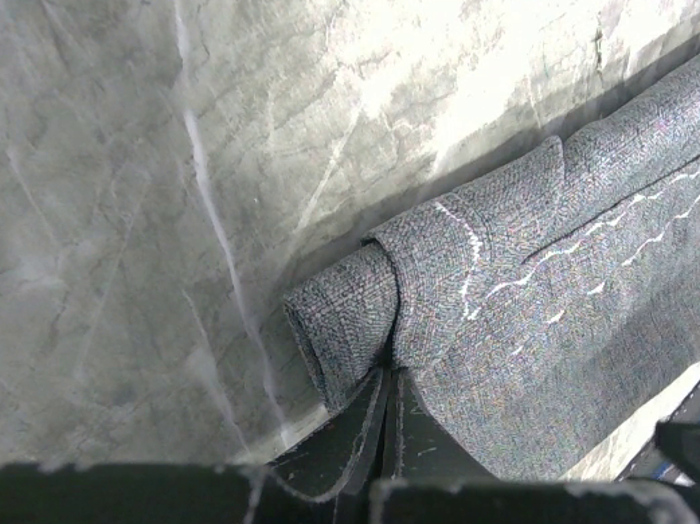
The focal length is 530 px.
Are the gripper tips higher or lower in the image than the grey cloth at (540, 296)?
Lower.
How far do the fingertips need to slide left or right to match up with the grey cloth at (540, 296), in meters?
0.050 meters right.
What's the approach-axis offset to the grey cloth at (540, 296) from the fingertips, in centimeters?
4.1 centimeters.
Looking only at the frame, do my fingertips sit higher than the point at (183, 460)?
Yes.
